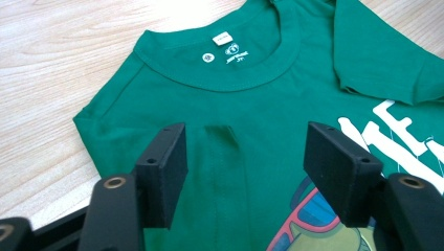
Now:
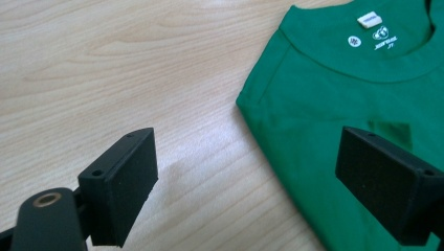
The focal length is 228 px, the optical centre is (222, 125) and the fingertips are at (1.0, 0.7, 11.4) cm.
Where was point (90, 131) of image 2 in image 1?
out of view
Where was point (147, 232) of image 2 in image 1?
out of view
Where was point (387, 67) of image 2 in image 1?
[234, 78]
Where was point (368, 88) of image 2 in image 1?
[213, 97]
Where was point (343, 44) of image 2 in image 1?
[198, 60]
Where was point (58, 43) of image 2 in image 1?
out of view
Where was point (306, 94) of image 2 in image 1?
[151, 106]
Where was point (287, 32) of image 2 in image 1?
[140, 54]
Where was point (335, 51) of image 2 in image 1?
[187, 67]
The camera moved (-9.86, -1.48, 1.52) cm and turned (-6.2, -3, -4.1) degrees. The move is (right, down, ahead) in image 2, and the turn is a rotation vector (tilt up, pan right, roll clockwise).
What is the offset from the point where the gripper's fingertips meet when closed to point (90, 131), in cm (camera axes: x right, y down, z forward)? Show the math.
Same point in image 1: out of view, so can't triangulate
Depth by eye ~ 13.6 cm
Right of the camera = (x - centre x) * depth / focal length = (90 - 222) * 13.6 / 228 = -7.9 cm
Down from the camera = (y - centre y) * depth / focal length = (131 - 125) * 13.6 / 228 = 0.4 cm
Offset = (right, down, depth) - fingertips = (-7.9, 0.4, 13.6) - (1.0, 0.7, 11.4) = (-8.9, -0.3, 2.2) cm
Between the fingers? no
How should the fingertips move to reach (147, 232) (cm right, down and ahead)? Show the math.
Same point in image 1: out of view, so can't triangulate
Depth by eye ~ 12.2 cm
Right of the camera = (x - centre x) * depth / focal length = (147 - 222) * 12.2 / 228 = -4.0 cm
Down from the camera = (y - centre y) * depth / focal length = (232 - 125) * 12.2 / 228 = 5.7 cm
Offset = (right, down, depth) - fingertips = (-4.0, 5.7, 12.2) - (1.0, 0.7, 11.4) = (-5.0, 5.0, 0.8) cm
Between the fingers? no
